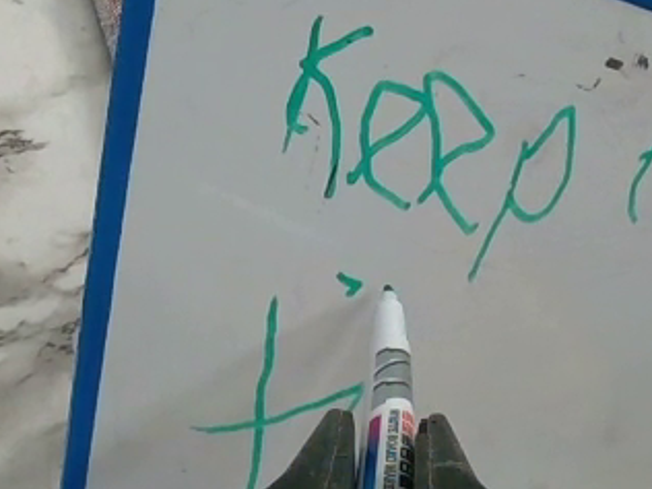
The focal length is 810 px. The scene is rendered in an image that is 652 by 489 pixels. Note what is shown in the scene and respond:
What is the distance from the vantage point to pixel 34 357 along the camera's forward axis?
0.279 meters

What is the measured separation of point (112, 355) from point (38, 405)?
0.082 metres

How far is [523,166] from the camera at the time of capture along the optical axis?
227 mm

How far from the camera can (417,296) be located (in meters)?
0.230

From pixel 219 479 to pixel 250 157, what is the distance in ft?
0.304

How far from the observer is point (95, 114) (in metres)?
0.362

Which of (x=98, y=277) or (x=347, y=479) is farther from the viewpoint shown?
(x=98, y=277)

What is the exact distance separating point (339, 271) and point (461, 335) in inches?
1.91

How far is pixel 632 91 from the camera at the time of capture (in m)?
0.232

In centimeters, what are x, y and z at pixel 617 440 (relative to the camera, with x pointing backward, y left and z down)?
(-28.9, -11.0, 7.4)

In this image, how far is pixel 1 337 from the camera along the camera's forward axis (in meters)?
0.277

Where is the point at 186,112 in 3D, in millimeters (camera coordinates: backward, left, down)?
(-188, 30, -29)

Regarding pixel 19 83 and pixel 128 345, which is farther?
pixel 19 83

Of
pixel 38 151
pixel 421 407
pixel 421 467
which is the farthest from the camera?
pixel 38 151

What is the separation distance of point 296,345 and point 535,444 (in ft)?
0.344

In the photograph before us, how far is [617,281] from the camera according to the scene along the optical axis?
258 mm

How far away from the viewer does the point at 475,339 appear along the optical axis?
0.801 feet

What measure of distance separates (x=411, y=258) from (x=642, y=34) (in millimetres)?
91

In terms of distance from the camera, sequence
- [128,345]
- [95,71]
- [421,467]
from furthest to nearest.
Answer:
1. [95,71]
2. [128,345]
3. [421,467]

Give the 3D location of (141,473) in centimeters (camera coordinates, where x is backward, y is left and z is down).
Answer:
(-21.8, 4.9, 6.2)

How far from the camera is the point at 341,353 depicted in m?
0.228

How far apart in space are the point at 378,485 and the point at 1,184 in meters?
0.239

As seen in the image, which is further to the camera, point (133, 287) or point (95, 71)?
point (95, 71)
